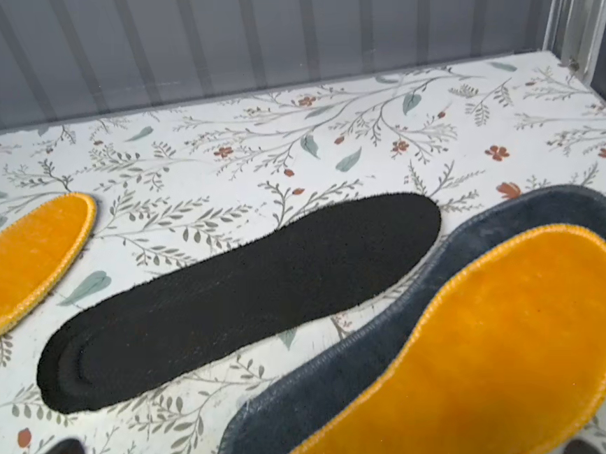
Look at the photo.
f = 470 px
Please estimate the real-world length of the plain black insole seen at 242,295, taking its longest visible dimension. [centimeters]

Around 23.5 centimeters.

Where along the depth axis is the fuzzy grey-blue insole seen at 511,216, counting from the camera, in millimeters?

Around 288 millimeters.

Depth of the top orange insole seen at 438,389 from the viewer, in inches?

Around 8.1 inches.

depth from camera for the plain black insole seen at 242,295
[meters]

Around 0.266 meters.

